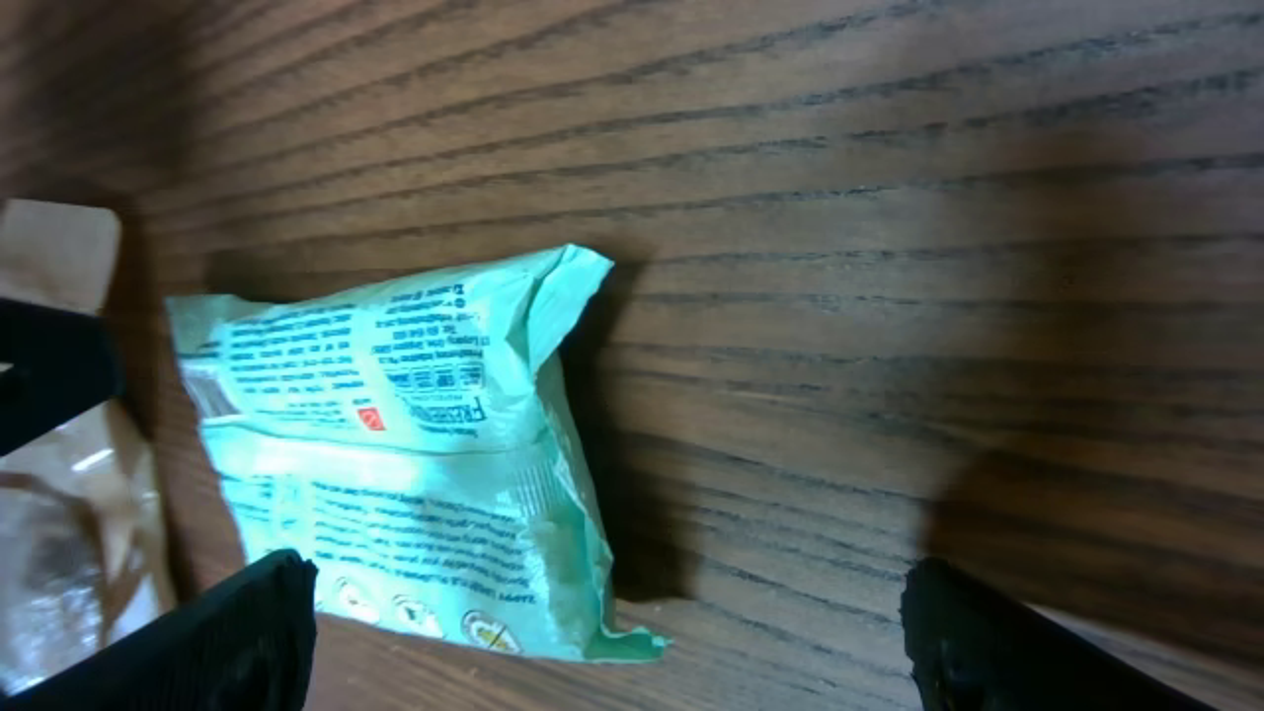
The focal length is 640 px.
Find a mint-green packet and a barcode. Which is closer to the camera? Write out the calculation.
Mint-green packet: at (380, 394), depth ≈ 11.2 cm
Barcode: at (212, 403), depth ≈ 14.4 cm
Depths: 11.2 < 14.4
Closer: mint-green packet
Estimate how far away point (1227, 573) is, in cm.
8.3
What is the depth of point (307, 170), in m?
0.143
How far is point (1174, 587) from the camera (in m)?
0.086
